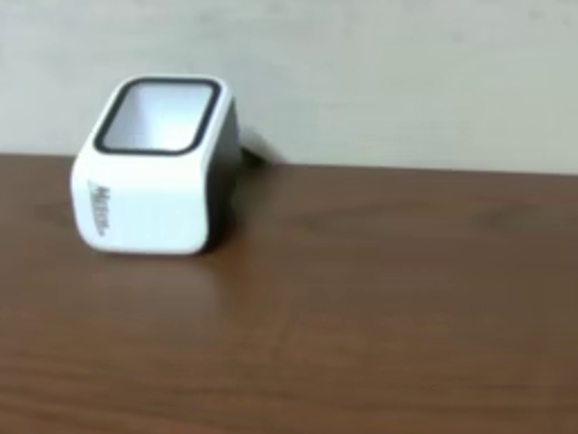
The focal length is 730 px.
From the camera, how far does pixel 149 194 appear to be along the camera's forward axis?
487 millimetres

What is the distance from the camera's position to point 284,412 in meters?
0.356

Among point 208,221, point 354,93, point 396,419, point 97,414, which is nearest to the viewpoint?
point 396,419

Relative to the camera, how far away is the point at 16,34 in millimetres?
646

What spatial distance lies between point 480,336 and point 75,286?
252 millimetres

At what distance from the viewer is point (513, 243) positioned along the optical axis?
483mm

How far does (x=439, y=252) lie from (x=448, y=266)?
1.8 cm

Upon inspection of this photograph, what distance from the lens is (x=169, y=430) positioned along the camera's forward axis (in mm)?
355

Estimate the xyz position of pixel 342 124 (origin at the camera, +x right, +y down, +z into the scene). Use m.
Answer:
(0.046, -0.075, 0.609)

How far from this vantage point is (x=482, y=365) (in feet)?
1.215

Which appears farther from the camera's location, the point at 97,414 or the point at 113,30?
the point at 113,30

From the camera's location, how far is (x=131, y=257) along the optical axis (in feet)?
1.680

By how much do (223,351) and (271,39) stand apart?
282 millimetres

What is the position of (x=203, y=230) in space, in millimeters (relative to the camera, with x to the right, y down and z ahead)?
(-52, 10, 493)

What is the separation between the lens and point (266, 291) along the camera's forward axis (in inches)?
18.02

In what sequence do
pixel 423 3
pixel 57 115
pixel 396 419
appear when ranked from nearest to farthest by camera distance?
pixel 396 419, pixel 423 3, pixel 57 115

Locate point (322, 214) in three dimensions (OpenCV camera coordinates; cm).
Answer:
(2.7, -0.1, 54.5)

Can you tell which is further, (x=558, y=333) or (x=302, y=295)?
(x=302, y=295)

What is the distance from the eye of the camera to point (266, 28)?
1.938 feet

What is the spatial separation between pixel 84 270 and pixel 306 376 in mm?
190

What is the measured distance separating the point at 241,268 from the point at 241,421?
0.485 feet

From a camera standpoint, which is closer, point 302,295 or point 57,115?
point 302,295

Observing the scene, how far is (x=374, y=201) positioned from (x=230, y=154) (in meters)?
0.111
